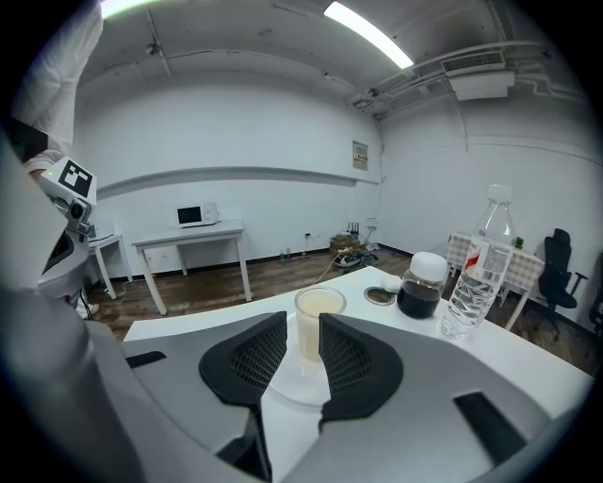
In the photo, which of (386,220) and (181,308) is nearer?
(181,308)

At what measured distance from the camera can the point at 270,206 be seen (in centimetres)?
211.8

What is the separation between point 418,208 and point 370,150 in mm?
1508

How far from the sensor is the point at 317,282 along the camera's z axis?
68.90 inches

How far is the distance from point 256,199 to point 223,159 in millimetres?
713

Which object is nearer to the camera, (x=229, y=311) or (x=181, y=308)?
(x=229, y=311)

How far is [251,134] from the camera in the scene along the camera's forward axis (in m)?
1.618

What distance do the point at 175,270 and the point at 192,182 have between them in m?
1.310

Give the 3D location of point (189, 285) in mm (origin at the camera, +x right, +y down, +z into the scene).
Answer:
(-1455, 543, 1537)

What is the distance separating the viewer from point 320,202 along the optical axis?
96.30 inches

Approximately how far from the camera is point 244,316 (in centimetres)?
22.2

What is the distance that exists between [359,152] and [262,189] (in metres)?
2.001

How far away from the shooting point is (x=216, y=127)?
1.412 meters

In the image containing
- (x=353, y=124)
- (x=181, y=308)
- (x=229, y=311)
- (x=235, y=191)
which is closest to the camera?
(x=229, y=311)

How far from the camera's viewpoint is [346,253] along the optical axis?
7.657ft

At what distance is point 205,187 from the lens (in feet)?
5.464

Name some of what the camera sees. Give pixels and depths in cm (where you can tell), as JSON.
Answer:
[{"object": "cup", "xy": [313, 323], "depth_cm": 12.4}, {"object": "dish", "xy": [292, 386]}]

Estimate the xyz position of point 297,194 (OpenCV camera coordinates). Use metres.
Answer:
(-0.076, -0.789, 2.242)
